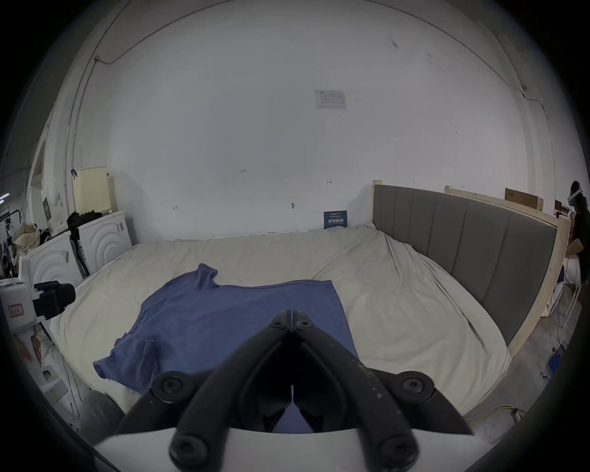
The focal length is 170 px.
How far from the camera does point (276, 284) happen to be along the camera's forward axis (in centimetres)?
57.9

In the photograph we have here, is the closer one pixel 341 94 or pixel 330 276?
pixel 330 276

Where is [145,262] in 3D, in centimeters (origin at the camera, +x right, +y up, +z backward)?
(-89.0, -15.6, -77.8)

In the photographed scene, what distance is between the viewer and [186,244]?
1064mm

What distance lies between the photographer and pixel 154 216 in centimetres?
123.0

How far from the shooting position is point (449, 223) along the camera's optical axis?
0.447m

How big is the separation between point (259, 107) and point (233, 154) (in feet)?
1.308

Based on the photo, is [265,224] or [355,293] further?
[265,224]

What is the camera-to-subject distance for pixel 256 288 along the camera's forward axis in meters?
0.564

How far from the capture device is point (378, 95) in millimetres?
959

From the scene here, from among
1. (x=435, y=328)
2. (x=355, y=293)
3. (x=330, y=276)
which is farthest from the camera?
(x=330, y=276)

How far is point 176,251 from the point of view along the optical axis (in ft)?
3.097

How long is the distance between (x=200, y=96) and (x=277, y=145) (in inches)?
30.84

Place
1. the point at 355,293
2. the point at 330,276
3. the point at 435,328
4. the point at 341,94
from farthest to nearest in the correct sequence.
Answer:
the point at 341,94
the point at 330,276
the point at 355,293
the point at 435,328

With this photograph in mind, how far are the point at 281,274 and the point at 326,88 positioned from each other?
129.0 centimetres

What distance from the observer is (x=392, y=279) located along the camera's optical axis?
53.1cm

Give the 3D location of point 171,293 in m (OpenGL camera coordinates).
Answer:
(-0.445, -0.206, -0.505)

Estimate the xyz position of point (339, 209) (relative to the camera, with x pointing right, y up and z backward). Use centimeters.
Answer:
(32.5, 20.0, -124.7)

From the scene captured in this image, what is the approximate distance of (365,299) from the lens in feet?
1.539

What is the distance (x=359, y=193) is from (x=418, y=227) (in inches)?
25.26

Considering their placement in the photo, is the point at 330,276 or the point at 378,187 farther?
the point at 378,187

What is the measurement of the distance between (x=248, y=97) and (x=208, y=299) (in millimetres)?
1304

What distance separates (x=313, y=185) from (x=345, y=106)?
2.170 feet
